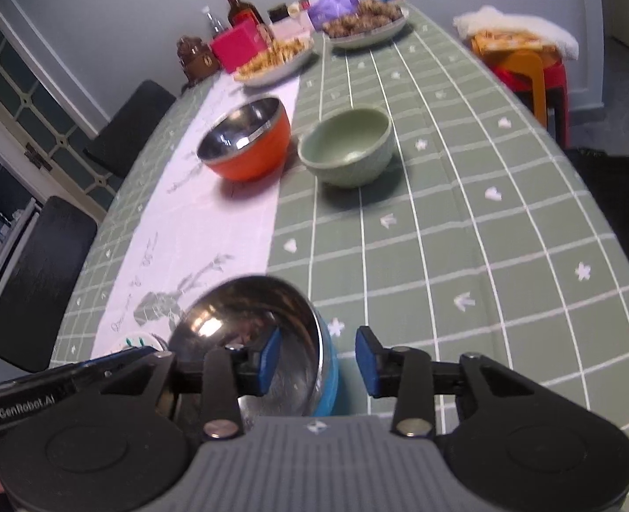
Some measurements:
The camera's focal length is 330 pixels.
The real-world distance between the green checked cloth seen at x=478, y=240 and the point at x=458, y=80 is approximately 0.27m.
Of the two, the green checked cloth seen at x=478, y=240 and the point at x=314, y=120, the one nearest the camera is the green checked cloth seen at x=478, y=240.
Of the point at x=319, y=209 and the point at x=364, y=264, nearest the camera position is the point at x=364, y=264.
As the crow flies, the point at x=364, y=264 to the point at x=319, y=209 is 0.09m.
